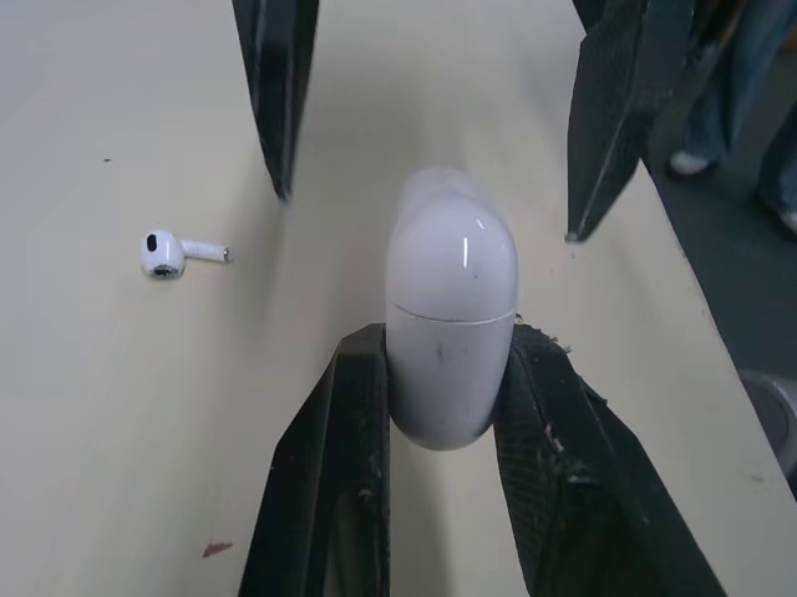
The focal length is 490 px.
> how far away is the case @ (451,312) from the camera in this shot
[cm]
Depth: 6.8 centimeters.
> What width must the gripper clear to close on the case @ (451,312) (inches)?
Close to 0.8 inches.
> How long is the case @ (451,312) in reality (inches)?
Around 1.8 inches long.
